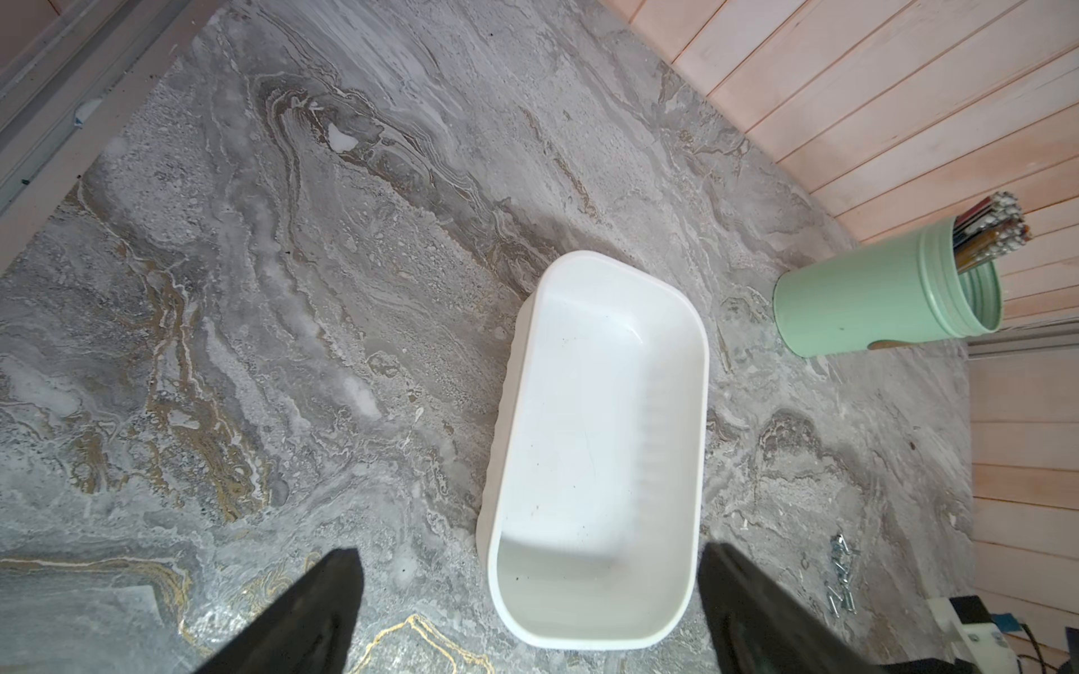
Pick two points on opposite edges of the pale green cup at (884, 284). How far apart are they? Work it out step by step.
Physical size ≈ 9.8 cm
Endpoints: (877, 242), (895, 345)
Size in the image = √((895 − 877)² + (345 − 242)²) = 105 px
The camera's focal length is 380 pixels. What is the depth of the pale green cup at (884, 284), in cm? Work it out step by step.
Depth = focal length × physical size ÷ size in the image = 380 × 9.8 ÷ 105 = 35.5 cm
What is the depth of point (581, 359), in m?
0.330
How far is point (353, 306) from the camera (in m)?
0.264
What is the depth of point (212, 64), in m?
0.250
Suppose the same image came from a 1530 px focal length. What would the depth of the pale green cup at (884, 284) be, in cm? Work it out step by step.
Depth = focal length × physical size ÷ size in the image = 1530 × 9.8 ÷ 105 = 142.8 cm
